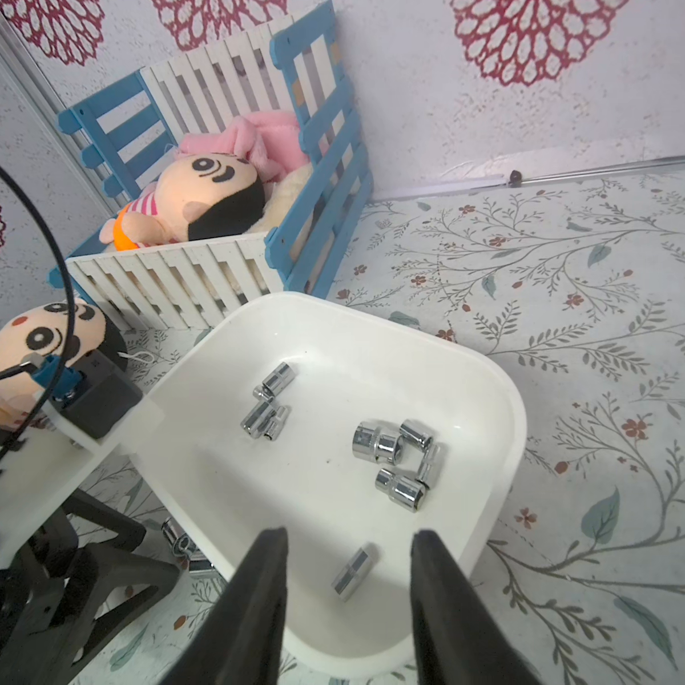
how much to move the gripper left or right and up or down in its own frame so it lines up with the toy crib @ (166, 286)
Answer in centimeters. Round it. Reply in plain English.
The sideways and vertical offset from the gripper's axis to the toy crib @ (166, 286) is 20cm left and 5cm down.
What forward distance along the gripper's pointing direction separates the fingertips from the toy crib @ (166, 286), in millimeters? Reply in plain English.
Projected onto the approach axis, the distance from the fingertips to the toy crib @ (166, 286) comes to 327mm.
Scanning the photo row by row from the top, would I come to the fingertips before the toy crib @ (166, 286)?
No.
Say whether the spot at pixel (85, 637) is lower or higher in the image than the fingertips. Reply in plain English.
The spot at pixel (85, 637) is lower in the image.
